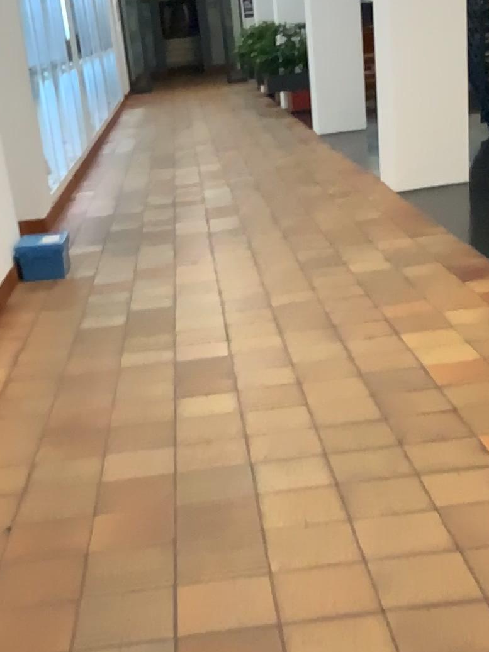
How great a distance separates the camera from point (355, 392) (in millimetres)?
3815

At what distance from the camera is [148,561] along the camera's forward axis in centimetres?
273

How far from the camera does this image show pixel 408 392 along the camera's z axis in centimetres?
375

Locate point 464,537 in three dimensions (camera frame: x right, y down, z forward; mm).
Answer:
(591, 569, 2657)

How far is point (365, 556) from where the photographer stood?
8.61 feet

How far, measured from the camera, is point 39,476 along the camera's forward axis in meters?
3.37

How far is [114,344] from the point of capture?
4.74 metres

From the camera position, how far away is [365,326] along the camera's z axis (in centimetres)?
460

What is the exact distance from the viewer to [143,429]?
368cm

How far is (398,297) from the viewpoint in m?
4.98
